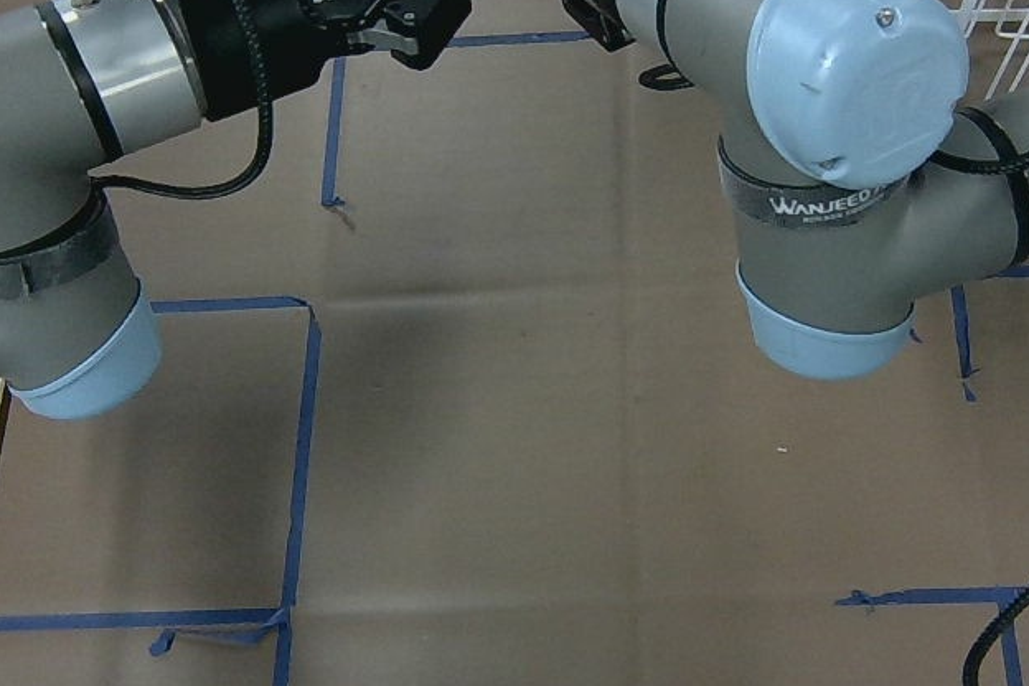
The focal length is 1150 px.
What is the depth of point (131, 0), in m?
0.506
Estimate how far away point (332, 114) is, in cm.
96.6
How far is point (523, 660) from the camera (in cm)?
77.4
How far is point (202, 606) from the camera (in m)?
0.803
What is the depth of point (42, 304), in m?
0.532
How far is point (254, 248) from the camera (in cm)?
91.5
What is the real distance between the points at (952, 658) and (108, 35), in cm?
62.4
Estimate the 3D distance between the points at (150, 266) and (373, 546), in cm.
30.1
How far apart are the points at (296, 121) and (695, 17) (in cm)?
59.5
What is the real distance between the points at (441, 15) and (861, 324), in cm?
24.7
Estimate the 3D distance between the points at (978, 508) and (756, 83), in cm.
48.8
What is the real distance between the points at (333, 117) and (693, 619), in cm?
50.3
